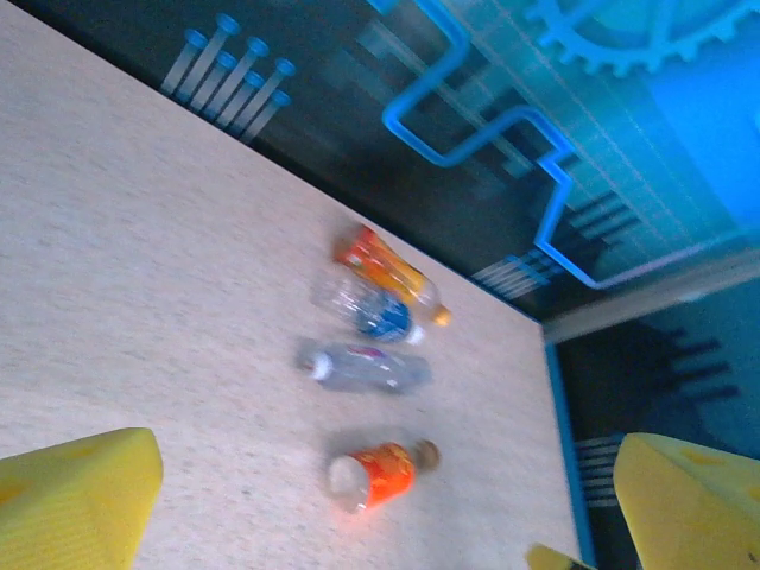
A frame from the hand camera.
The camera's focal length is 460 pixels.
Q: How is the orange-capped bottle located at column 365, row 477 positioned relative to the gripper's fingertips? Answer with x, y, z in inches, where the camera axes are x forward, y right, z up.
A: [15.1, -0.6, -6.5]
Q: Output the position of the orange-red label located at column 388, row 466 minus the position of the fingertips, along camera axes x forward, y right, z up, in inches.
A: [15.9, 0.3, -6.4]
